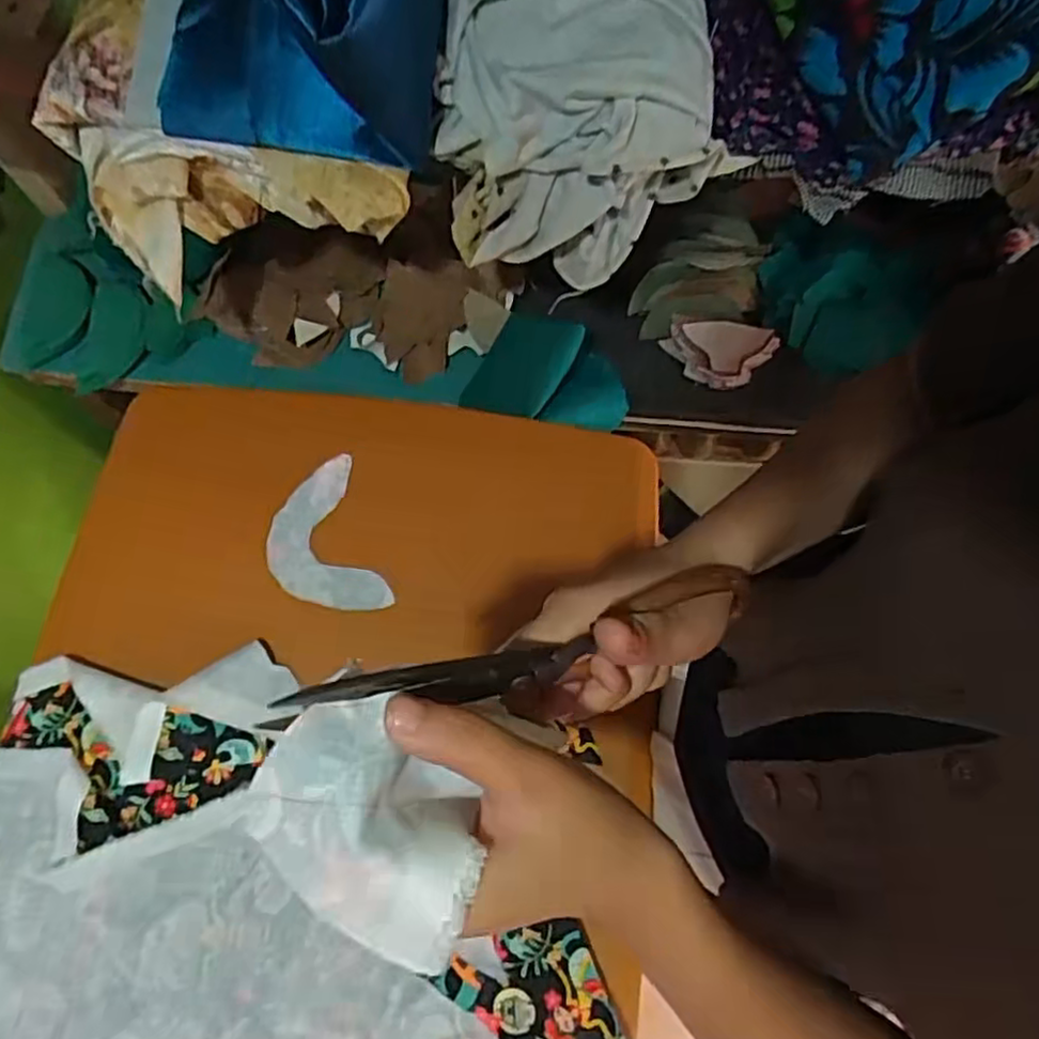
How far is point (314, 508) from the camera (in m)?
0.599
